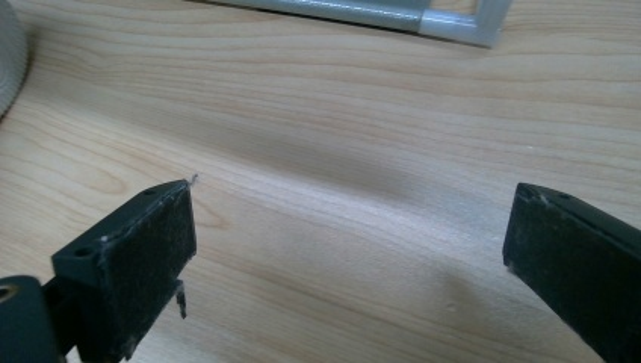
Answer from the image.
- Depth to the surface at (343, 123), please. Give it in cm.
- In camera coordinates, the surface at (343, 123) has a depth of 14.3 cm.
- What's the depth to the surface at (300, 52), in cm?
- The distance between the lens and the surface at (300, 52) is 16.4 cm.
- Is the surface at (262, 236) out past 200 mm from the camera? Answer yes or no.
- No.
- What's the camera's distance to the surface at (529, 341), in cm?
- From the lens, the surface at (529, 341) is about 10.0 cm away.
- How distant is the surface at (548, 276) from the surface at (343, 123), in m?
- The 3D distance between the surface at (343, 123) and the surface at (548, 276) comes to 0.092 m.
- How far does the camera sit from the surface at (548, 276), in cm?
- In camera coordinates, the surface at (548, 276) has a depth of 7.6 cm.
